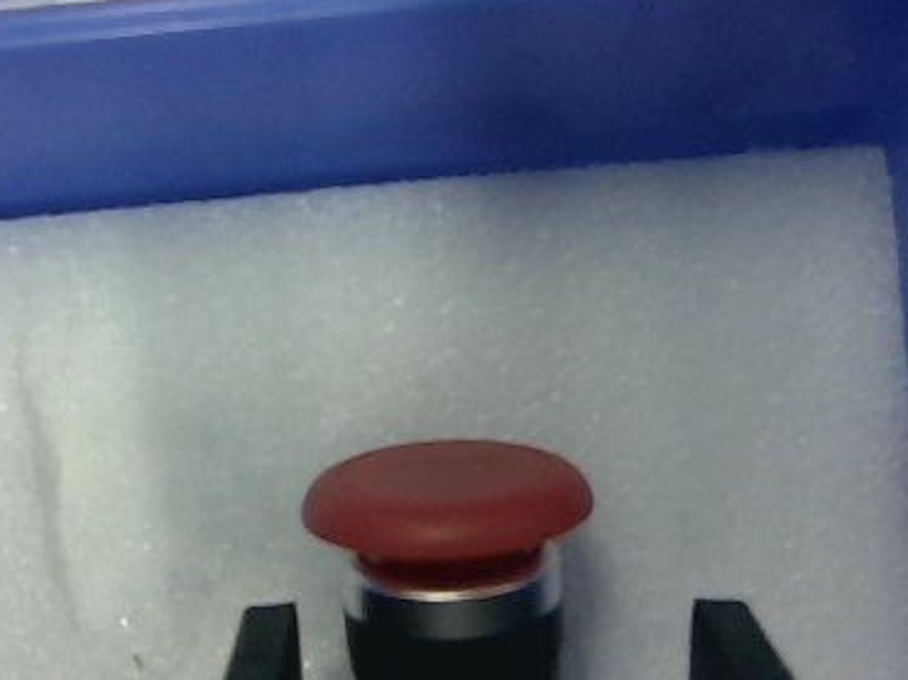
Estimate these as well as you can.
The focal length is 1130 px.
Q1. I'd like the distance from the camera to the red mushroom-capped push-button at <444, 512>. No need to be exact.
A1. The range from the camera to the red mushroom-capped push-button at <444, 512> is 14 cm.

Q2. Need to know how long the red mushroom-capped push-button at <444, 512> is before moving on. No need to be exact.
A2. Lengthwise, the red mushroom-capped push-button at <444, 512> comes in at around 4 cm.

